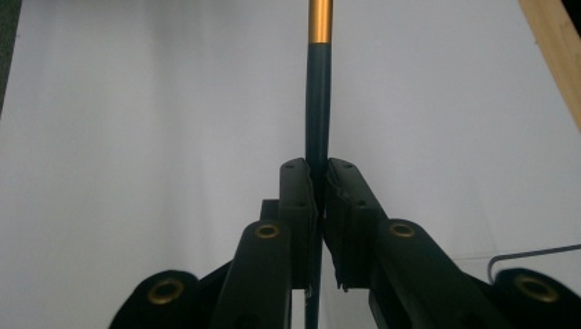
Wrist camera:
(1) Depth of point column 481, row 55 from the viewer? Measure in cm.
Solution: Maybe 31.7 cm.
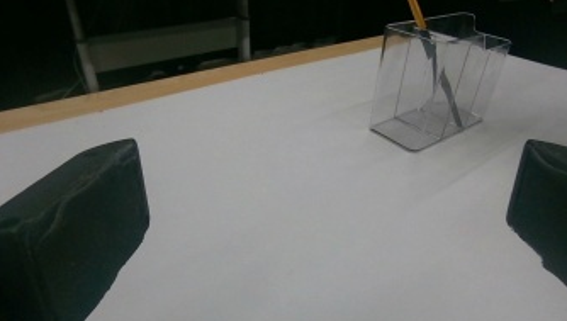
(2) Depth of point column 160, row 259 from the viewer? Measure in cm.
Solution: Maybe 22.8 cm.
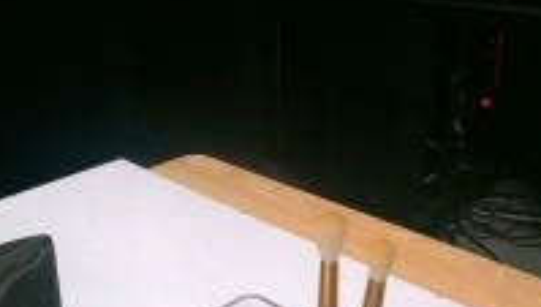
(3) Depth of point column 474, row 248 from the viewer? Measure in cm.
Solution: Maybe 174.4 cm.
